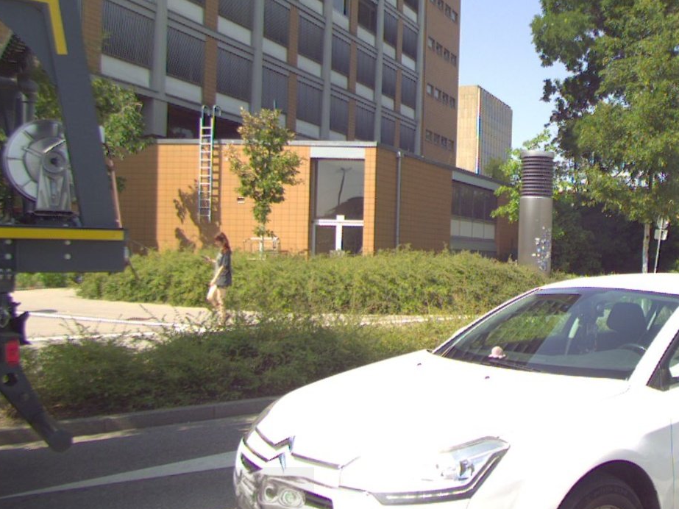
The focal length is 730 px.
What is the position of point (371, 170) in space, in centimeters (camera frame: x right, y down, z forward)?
(117, -281, 2546)

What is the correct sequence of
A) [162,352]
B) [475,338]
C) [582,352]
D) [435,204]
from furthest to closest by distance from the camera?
[435,204], [162,352], [582,352], [475,338]

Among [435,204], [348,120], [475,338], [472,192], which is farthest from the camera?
[348,120]

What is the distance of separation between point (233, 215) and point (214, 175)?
161 cm

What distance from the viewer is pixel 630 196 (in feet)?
41.5

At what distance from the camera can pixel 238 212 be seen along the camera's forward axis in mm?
27540

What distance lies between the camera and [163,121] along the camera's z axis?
110ft

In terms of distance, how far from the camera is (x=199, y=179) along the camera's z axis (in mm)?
27897

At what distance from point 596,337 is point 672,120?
958 centimetres

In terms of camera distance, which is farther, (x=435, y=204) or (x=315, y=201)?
(x=435, y=204)

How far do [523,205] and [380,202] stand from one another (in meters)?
6.92

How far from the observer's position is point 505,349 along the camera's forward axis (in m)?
3.79

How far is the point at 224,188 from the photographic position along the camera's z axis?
27843 millimetres

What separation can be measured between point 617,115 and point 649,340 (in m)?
10.4

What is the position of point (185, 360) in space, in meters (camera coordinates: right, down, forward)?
(-1.55, 1.06, 7.86)

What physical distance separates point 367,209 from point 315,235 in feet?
7.78

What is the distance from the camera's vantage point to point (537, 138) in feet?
78.3

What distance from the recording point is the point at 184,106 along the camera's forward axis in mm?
34998

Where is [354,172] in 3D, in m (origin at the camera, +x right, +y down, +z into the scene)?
(0.69, -3.16, 29.70)

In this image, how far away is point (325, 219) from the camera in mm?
26505

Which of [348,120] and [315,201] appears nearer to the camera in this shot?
[315,201]

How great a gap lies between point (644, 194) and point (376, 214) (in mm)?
13733

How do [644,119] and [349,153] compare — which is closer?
[644,119]
